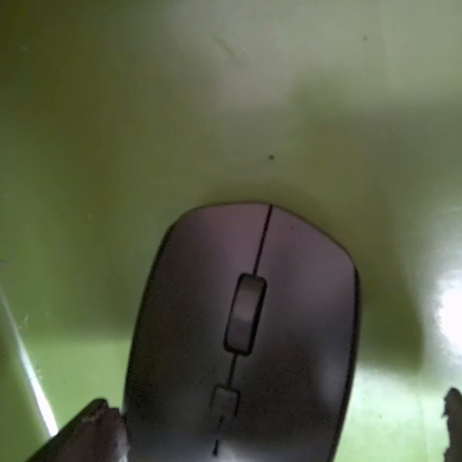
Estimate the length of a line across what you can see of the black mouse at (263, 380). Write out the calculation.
Real span ≈ 6.2 cm
Edge pixels: (130, 355), (348, 396)
Apparent span = √((348 - 130)² + (396 - 355)²) = 222 px
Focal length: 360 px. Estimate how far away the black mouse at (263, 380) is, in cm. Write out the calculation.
Distance = focal length · real span / apparent span = 360 · 6.2 / 222 = 10.1 cm
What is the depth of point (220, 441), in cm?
10.0
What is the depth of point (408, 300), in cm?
10.8
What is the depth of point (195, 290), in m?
0.10
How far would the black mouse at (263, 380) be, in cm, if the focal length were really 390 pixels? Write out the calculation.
Distance = focal length · real span / apparent span = 390 · 6.2 / 222 = 10.9 cm
